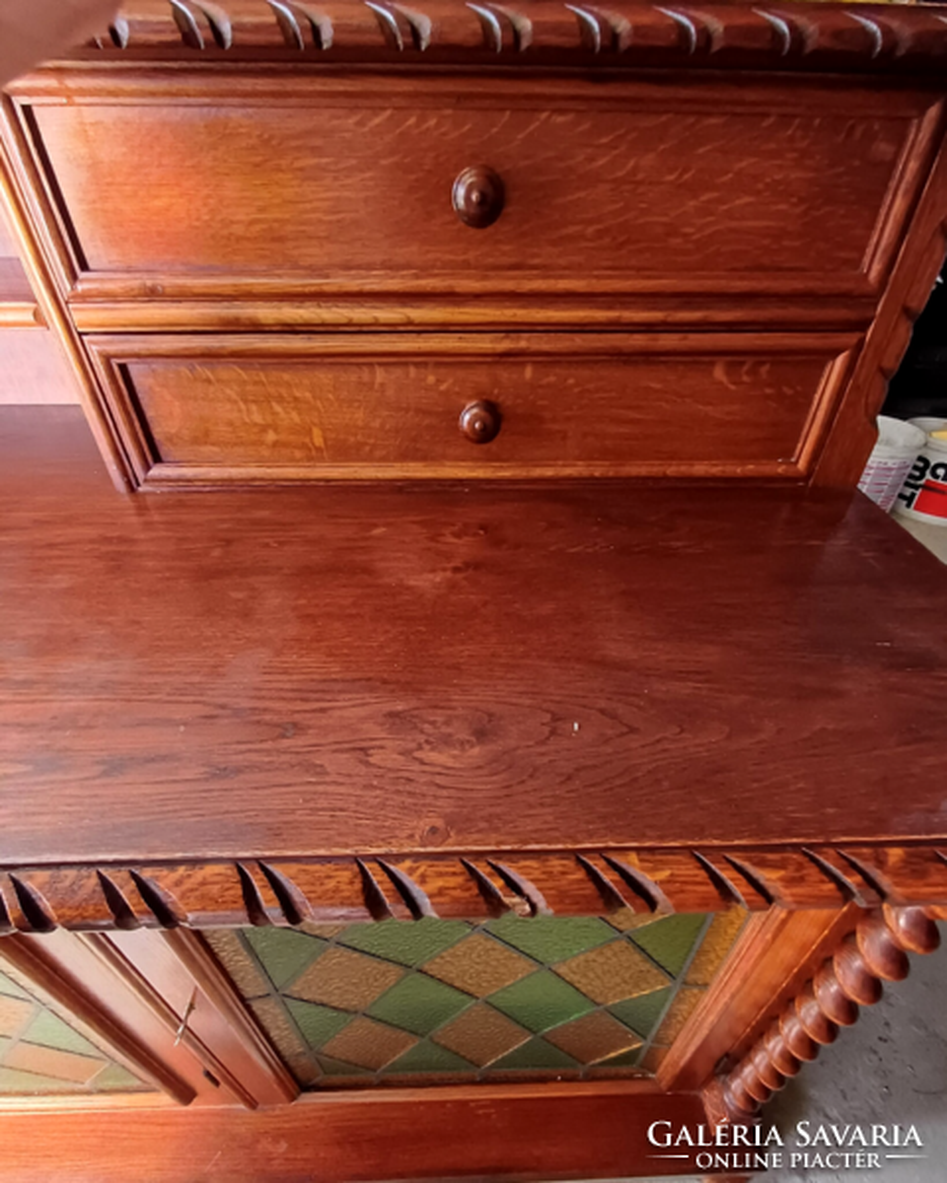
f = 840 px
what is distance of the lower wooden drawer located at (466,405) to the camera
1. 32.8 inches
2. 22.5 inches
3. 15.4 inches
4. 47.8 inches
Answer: 2
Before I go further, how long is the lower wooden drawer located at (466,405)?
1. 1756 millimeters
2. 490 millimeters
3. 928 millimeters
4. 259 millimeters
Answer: 2
